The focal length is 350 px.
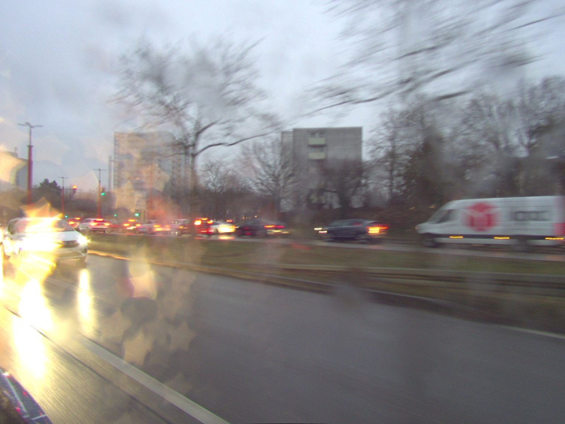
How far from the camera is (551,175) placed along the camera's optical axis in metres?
30.1

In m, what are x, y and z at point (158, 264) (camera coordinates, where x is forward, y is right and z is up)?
(10.77, -3.75, -1.55)

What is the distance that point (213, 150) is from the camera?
1938 centimetres

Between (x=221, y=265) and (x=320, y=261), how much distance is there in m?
3.67

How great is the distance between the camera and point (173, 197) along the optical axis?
207 feet

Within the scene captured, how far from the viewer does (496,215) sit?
17.3 metres

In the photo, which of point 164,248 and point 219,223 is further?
point 219,223

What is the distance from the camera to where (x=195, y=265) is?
9.81 m

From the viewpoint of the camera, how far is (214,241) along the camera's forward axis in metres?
20.4

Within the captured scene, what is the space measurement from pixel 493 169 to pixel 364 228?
707 inches

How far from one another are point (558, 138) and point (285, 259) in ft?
103

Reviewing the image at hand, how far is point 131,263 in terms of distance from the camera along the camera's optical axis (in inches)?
455

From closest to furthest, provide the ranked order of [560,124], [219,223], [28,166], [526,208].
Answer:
[526,208]
[560,124]
[219,223]
[28,166]

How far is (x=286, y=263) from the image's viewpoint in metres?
12.0

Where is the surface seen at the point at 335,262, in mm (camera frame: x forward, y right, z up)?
(11567, 1739, -1608)

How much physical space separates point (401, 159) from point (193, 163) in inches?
1034

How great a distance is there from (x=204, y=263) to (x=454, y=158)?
92.4 feet

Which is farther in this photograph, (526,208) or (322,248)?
(526,208)

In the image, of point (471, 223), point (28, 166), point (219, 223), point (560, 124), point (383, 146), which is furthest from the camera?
point (383, 146)

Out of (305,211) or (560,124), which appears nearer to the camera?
(560,124)

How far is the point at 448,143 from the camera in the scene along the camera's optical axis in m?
32.3

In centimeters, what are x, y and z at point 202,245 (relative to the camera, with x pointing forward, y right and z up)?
(1805, -405, -166)

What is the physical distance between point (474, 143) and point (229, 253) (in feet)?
79.0
